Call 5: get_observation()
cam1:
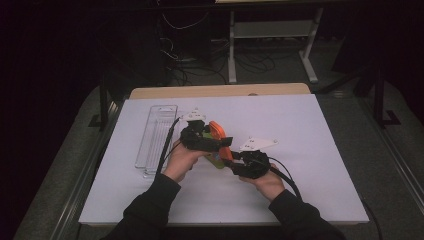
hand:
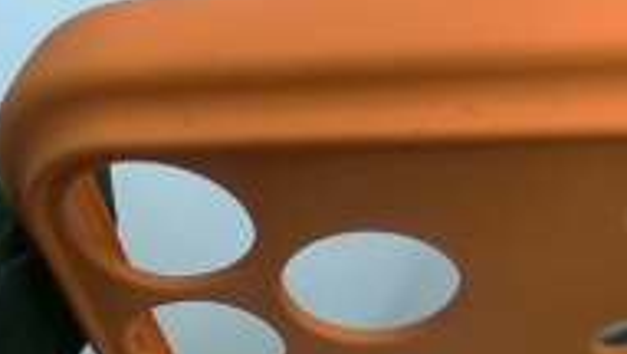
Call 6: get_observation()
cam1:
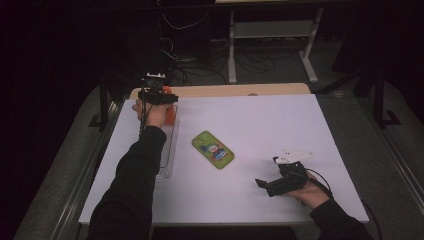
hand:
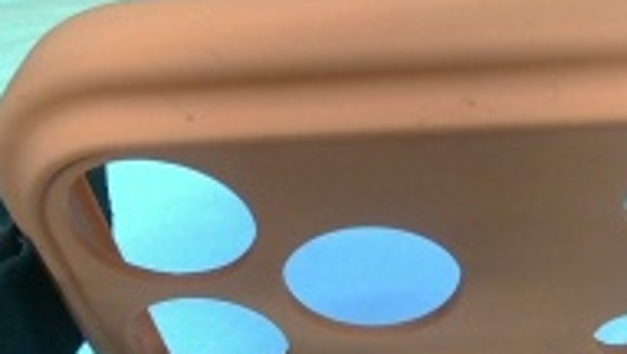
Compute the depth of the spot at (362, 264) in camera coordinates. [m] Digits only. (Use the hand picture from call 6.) 0.203
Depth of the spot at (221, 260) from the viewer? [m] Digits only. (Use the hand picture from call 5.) 0.238
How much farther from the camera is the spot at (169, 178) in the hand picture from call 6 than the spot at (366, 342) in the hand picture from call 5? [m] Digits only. 0.154
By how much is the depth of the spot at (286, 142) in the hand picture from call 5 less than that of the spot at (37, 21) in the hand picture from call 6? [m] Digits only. 0.236
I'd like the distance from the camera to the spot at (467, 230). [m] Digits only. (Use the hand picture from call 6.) 0.062
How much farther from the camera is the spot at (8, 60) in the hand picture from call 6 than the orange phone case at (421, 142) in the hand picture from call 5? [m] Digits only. 0.229
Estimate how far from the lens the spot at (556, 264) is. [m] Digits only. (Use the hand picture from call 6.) 0.064
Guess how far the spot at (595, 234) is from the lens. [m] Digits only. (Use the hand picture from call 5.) 0.062
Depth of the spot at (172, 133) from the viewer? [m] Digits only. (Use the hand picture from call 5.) 0.056
